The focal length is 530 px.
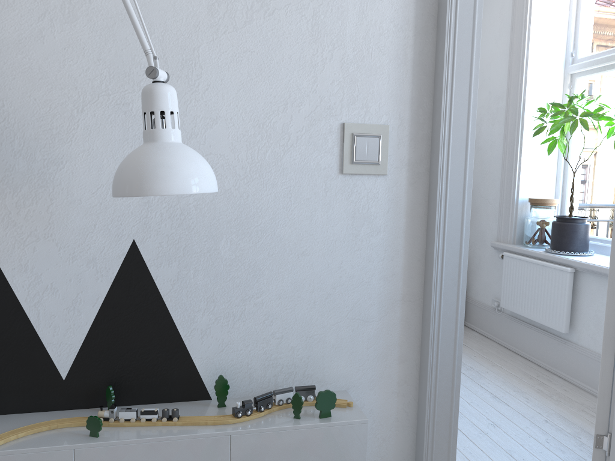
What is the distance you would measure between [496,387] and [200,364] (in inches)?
90.5

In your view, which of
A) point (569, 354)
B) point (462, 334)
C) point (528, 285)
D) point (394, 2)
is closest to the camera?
point (394, 2)

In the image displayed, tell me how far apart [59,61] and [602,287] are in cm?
294

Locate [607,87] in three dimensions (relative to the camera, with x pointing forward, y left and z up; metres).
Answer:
(3.42, -1.93, 0.95)

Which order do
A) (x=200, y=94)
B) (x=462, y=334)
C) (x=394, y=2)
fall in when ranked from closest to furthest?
(x=200, y=94) → (x=394, y=2) → (x=462, y=334)

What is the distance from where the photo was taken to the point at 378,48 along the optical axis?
1.35m

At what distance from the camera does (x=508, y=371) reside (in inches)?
132

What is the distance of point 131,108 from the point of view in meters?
1.23

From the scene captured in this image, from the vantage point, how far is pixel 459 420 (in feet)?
8.73

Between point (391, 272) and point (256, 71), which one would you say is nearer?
point (256, 71)

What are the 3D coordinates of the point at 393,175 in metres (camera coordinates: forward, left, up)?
(1.40, -0.23, 0.16)

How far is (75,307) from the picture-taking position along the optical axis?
1.26 m

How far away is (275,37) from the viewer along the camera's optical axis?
4.23 feet

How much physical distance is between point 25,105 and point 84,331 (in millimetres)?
532

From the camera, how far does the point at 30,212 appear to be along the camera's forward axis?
121 cm

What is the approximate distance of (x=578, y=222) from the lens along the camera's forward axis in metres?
3.30

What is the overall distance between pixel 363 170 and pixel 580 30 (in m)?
3.09

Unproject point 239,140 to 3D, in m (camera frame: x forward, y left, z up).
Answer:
(1.30, 0.17, 0.23)

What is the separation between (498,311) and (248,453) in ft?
10.3

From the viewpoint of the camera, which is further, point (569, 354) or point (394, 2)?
point (569, 354)

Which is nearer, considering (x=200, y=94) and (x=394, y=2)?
(x=200, y=94)

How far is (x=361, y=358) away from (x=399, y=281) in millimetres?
232

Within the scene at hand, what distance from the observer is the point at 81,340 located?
4.16 feet
